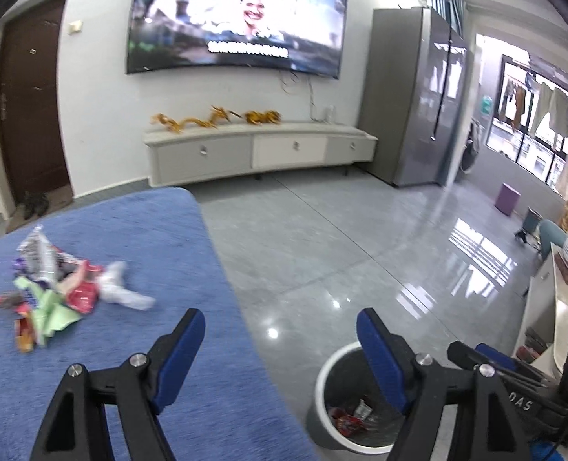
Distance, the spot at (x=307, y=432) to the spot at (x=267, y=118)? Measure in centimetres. 168.3 centimetres
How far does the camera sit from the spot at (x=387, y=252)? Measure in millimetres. Estimated at 1193 millimetres.
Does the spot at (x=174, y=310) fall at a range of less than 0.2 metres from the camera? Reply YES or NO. NO
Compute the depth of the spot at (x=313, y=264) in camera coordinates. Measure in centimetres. Maybe 105.0 centimetres.
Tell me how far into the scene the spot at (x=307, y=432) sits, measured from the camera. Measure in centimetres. 47.5 centimetres, roughly.
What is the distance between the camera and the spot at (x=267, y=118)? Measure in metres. Estimated at 1.526 metres.
